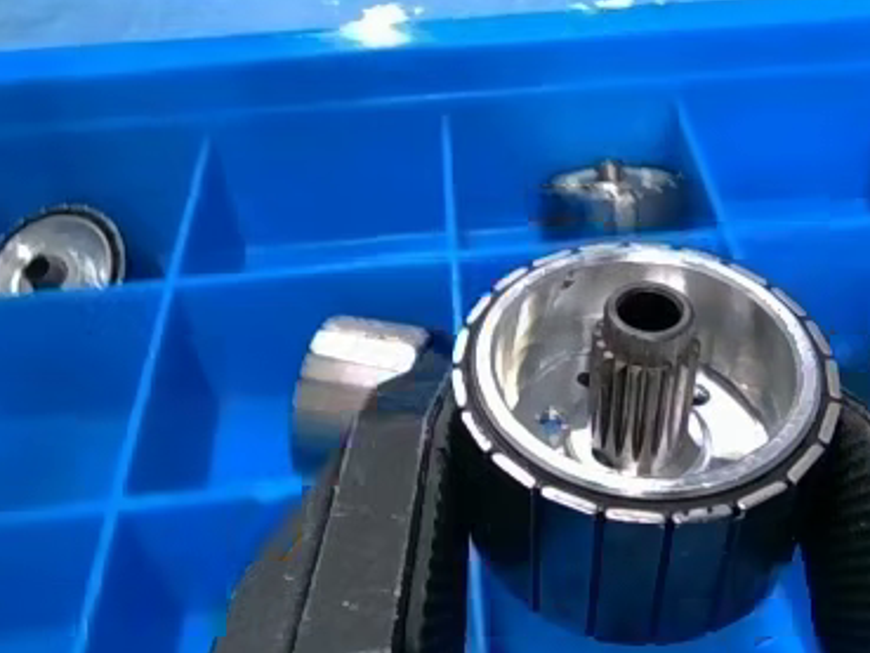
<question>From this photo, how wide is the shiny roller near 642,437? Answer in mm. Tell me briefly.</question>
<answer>The shiny roller near 642,437 is approximately 31 millimetres in width.</answer>
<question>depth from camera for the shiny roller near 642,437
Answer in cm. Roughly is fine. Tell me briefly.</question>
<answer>The shiny roller near 642,437 is at a depth of 8 centimetres.</answer>
